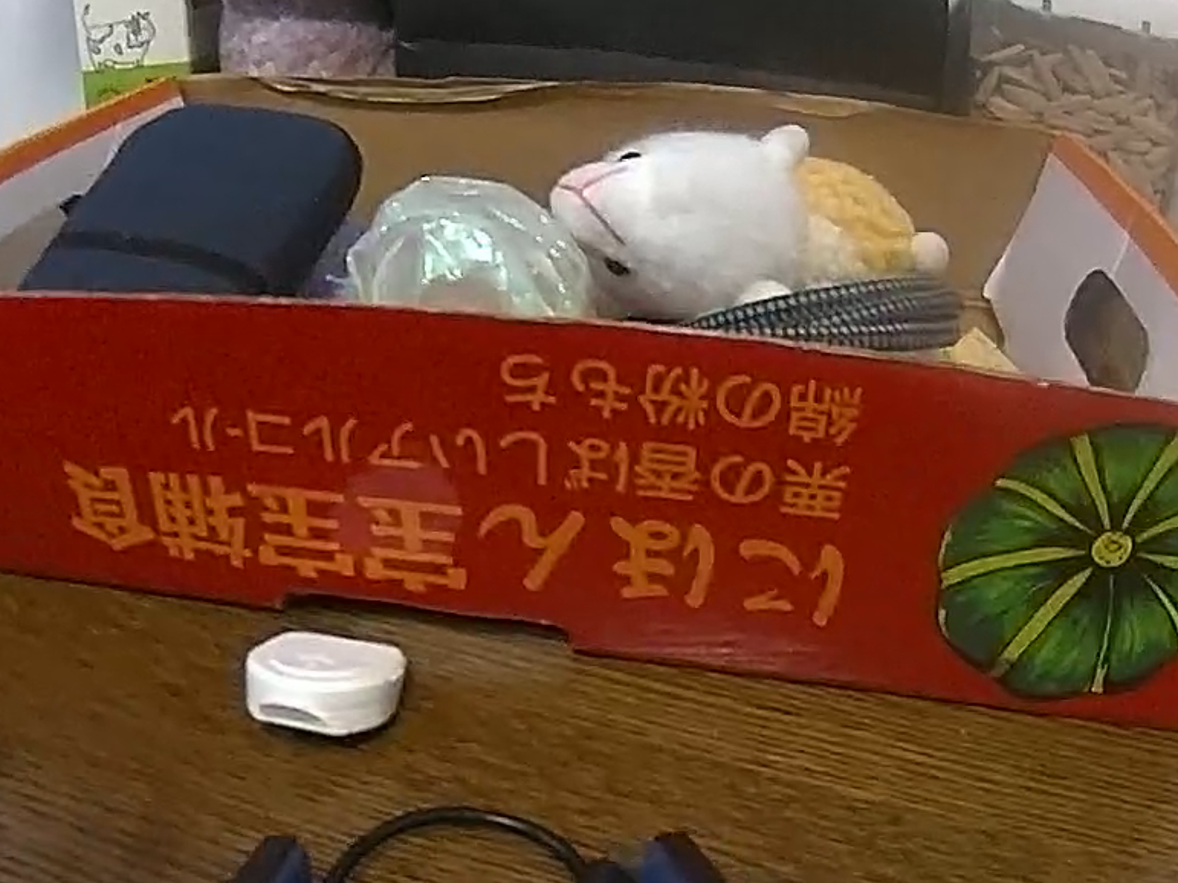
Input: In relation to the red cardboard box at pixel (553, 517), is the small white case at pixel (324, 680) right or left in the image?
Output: left
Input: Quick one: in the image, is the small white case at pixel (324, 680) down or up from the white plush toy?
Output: down
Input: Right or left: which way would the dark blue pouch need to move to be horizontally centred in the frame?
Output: right
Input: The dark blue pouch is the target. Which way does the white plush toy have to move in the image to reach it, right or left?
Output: left
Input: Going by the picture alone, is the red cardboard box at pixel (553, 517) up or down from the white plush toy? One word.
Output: down
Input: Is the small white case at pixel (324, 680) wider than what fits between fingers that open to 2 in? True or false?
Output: false
